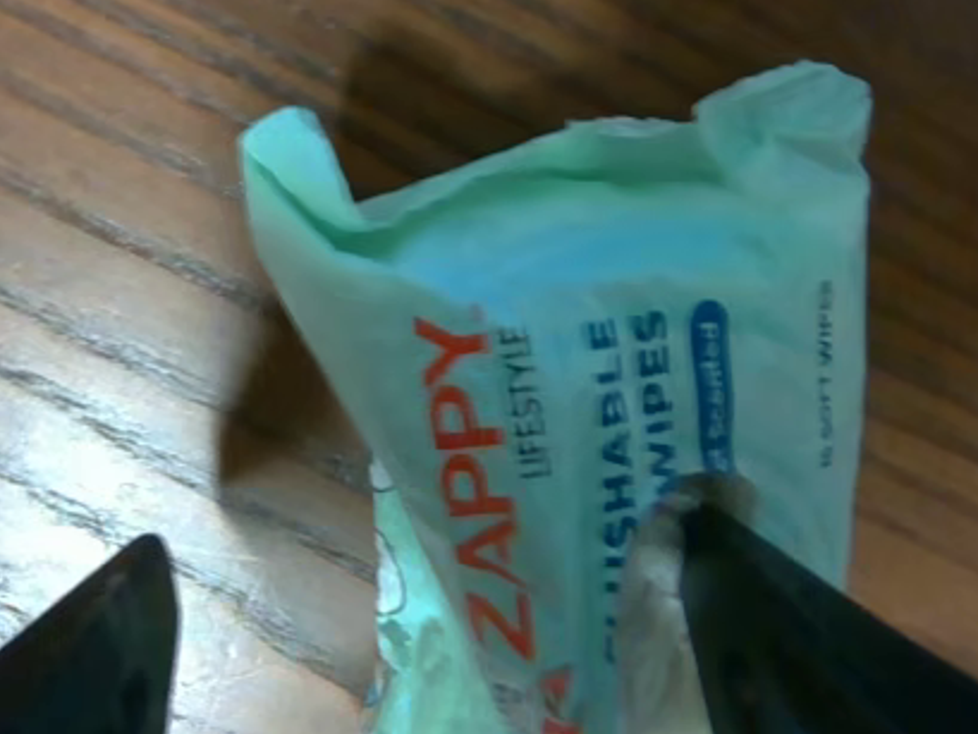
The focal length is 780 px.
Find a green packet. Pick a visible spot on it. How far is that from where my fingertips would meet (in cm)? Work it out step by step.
Where the fingertips would meet: pixel (402, 587), depth ≈ 9.5 cm
Green packet: pixel (579, 309), depth ≈ 8.2 cm
Forward = object depth − fingertip depth = 8.2 − 9.5 = -1.3 cm
Right of the fingertips ≈ 1.9 cm
Down from the fingertips ≈ -3.4 cm
Straight-line distance = √(forward² + right² + down²) = √((-1.3)² + 1.9² + (-3.4)²) = 4.1 cm
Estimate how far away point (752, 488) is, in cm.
8.8
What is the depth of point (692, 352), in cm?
8.4
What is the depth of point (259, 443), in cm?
11.0
